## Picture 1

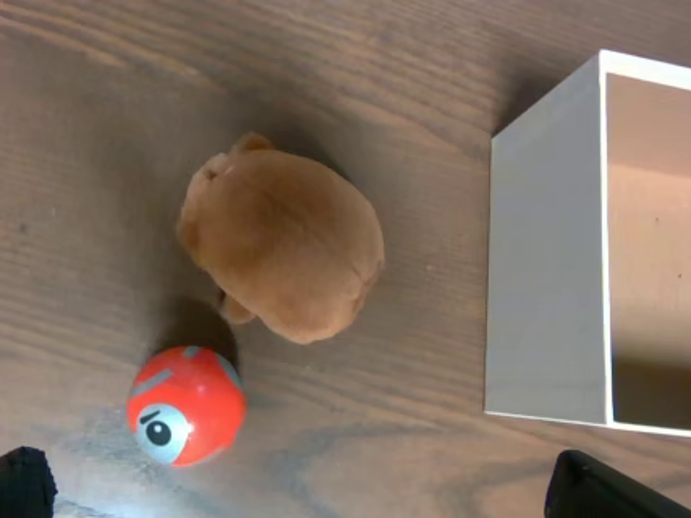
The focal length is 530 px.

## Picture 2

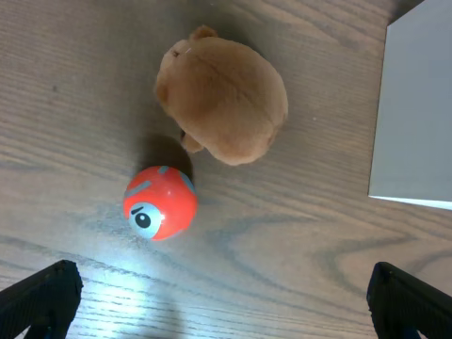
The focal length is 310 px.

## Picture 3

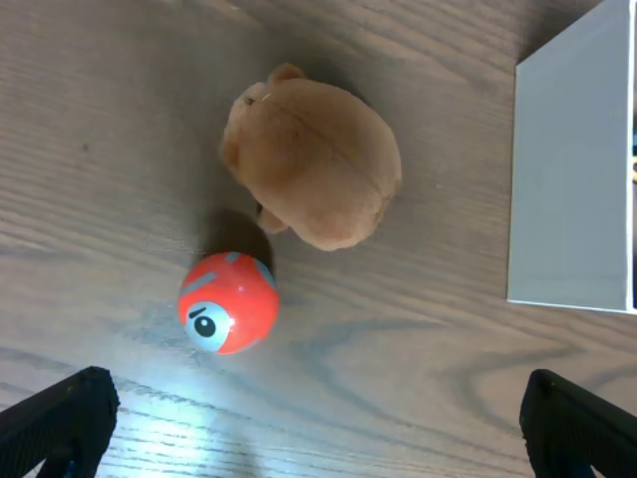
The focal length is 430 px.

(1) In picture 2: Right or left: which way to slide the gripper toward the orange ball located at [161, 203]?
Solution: Left
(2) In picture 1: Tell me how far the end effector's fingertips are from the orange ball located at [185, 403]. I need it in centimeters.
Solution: Approximately 15.3 cm
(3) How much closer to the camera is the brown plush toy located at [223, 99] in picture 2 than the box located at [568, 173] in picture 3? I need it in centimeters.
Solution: 5.7 cm
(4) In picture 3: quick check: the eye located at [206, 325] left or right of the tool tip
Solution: Left
